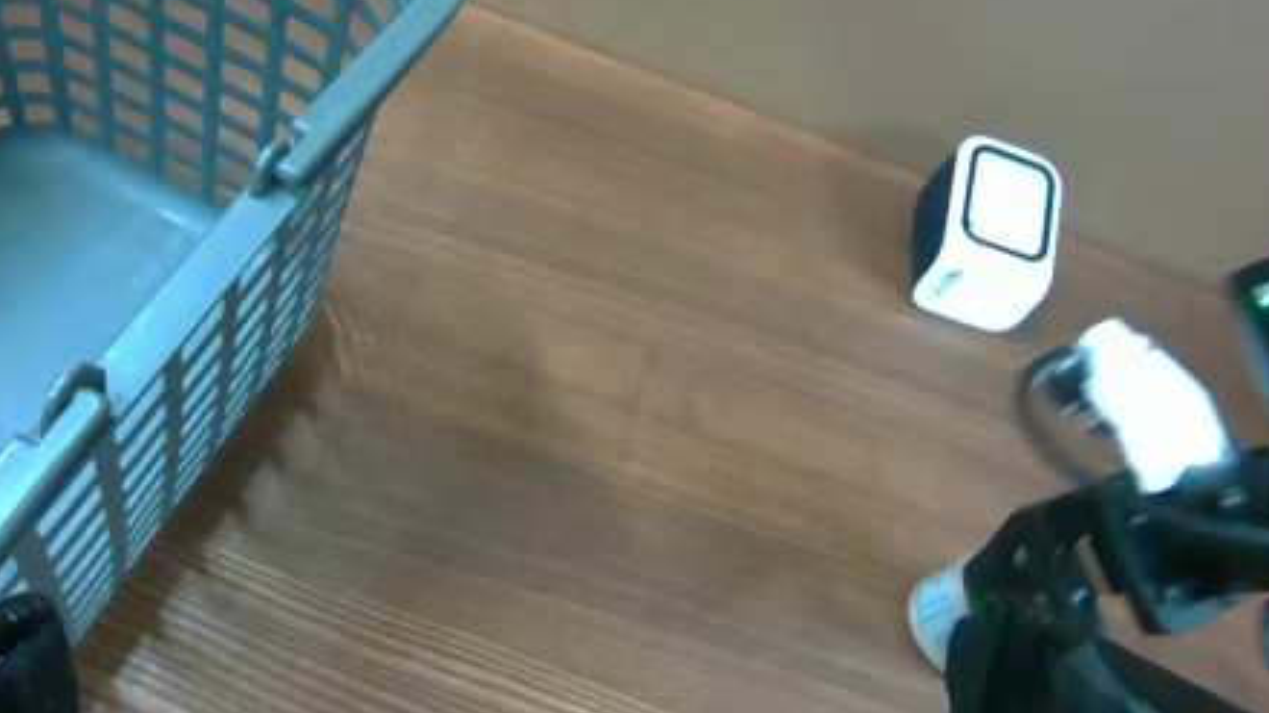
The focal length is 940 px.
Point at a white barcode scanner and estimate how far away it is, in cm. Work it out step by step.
Pixel: (990, 206)
Edges: (975, 326), (996, 140)
Apparent size = sqrt((996 - 975)**2 + (326 - 140)**2) = 187 px
True size ~ 14.4 cm
Depth = focal length * true size / apparent size = 940 * 14.4 / 187 = 72.4 cm
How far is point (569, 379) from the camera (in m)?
0.615
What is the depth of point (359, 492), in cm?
53.8
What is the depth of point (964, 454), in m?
0.659
